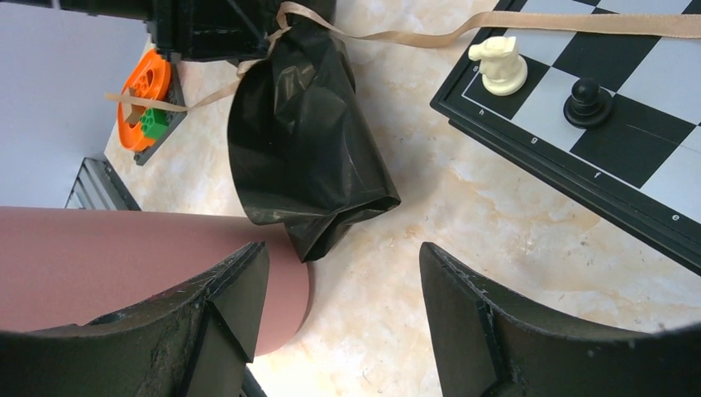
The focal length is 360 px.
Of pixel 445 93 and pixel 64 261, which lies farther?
pixel 445 93

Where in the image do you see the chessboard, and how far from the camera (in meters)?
[538, 158], 0.194 meters

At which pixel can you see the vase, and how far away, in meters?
(125, 265), 0.205 meters

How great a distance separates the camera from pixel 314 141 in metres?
0.257

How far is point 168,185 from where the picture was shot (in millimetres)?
489

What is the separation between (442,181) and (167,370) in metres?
0.227

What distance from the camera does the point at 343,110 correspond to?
0.245 meters

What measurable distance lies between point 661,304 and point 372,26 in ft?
0.951

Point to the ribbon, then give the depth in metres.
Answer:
[398, 35], 0.304 metres

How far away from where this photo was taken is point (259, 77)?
31.3 centimetres

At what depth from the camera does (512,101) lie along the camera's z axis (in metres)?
0.206

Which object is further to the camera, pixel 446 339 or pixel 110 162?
pixel 110 162

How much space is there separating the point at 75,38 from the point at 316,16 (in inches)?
20.50

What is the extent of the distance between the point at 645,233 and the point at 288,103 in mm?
248

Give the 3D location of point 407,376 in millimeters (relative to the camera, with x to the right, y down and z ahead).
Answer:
(42, 127, 258)

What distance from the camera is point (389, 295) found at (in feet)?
0.905

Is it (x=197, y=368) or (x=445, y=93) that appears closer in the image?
(x=197, y=368)

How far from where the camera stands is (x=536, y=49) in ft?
0.665

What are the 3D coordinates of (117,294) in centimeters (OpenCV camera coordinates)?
(-12.9, 5.2, 19.7)

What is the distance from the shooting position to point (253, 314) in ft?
0.410
